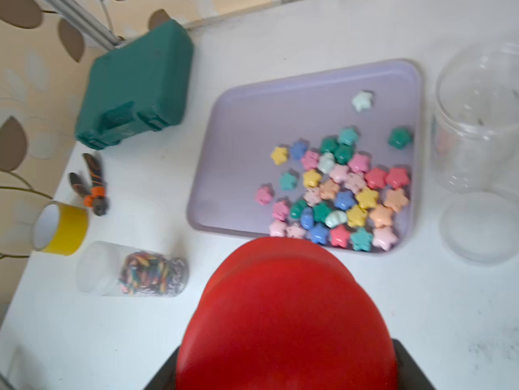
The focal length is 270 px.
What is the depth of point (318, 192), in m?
0.323
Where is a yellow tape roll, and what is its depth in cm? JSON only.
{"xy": [63, 220], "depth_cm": 50.1}
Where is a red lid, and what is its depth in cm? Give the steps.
Location: (286, 363)
Opposite edges: (181, 346), (392, 346)
Size in the image = 392 - 181 = 211 px
Actual size ~ 5.8 cm
Distance = focal length * actual size / size in the image = 270 * 5.8 / 211 = 7.4 cm
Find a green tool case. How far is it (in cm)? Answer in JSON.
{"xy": [137, 87], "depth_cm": 49.8}
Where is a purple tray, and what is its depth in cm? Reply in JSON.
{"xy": [267, 114], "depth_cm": 40.8}
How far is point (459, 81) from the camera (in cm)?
19.4
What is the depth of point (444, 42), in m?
0.325
